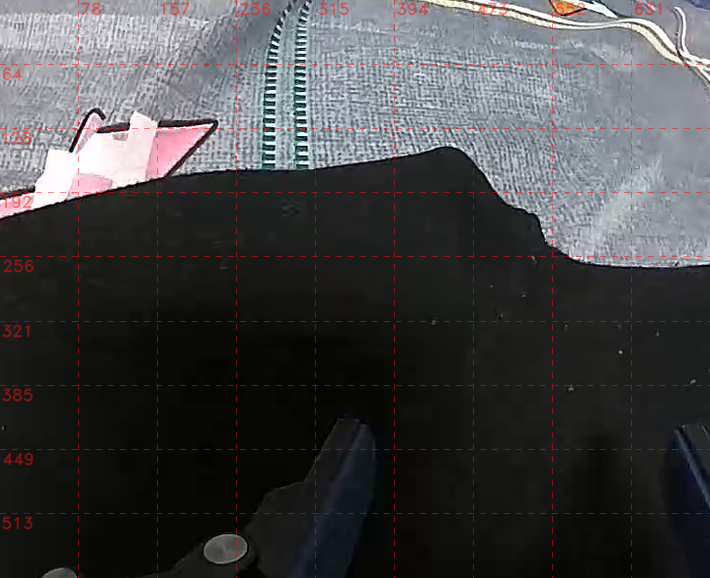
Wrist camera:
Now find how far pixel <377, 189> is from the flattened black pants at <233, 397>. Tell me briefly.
Straight line: 6.6 cm.
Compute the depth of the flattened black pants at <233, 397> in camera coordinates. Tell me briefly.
Maybe 12.6 cm.
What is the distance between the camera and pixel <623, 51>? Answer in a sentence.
It's about 27.2 cm away.
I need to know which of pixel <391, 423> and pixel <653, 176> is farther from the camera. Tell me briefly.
Probably pixel <653, 176>.
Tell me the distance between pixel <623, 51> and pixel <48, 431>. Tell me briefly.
Straight line: 29.8 cm.
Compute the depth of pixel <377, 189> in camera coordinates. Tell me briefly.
Looks like 15.7 cm.
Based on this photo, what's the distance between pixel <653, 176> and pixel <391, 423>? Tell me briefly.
About 15.9 cm apart.
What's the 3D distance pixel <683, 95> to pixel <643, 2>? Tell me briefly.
Just about 13.8 cm.
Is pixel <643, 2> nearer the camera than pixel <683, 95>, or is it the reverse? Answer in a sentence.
Pixel <683, 95> is the nearer one.
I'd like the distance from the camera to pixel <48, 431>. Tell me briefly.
11.2 cm.
